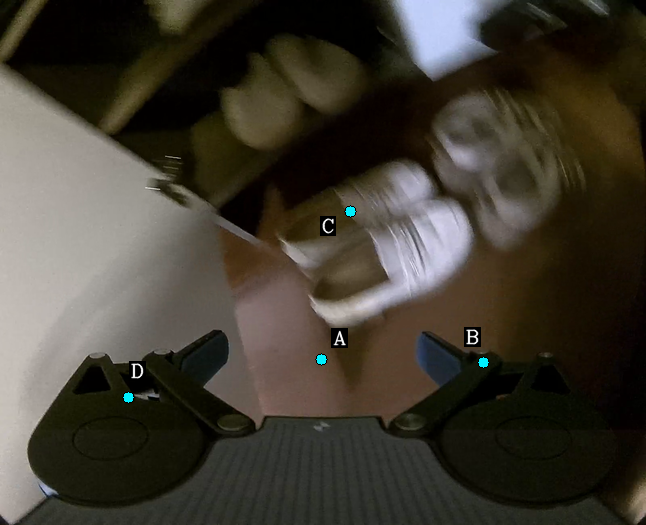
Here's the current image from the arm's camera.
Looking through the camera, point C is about 38.7 cm away.
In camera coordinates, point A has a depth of 44.0 cm.
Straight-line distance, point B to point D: 10.6 cm.
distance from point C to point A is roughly 22.4 cm
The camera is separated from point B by 8.4 cm.
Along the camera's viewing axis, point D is 6.1 cm out.
